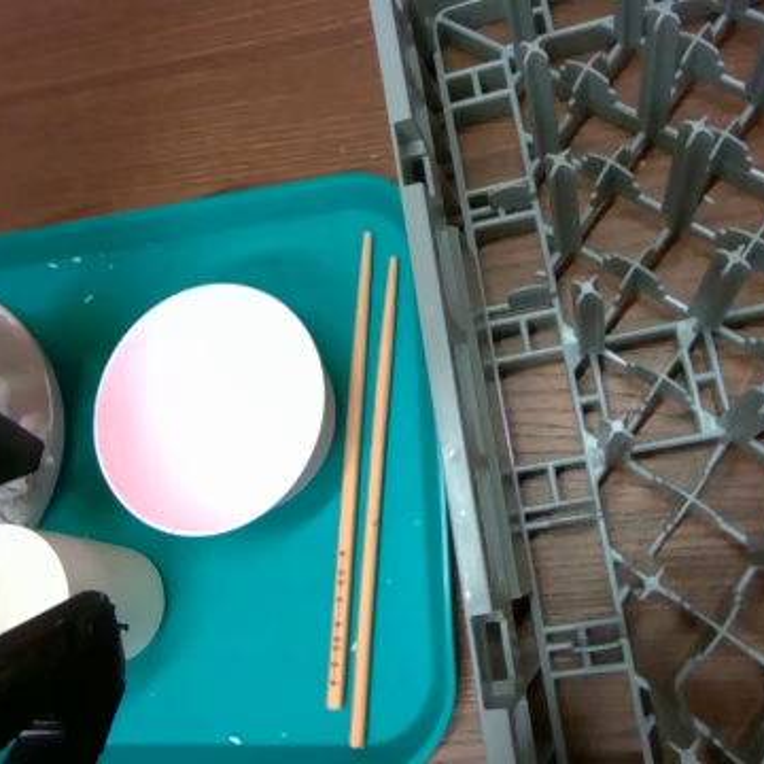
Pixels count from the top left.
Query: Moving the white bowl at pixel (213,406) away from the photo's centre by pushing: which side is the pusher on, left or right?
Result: right
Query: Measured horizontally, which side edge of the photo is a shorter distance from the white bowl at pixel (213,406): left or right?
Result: left
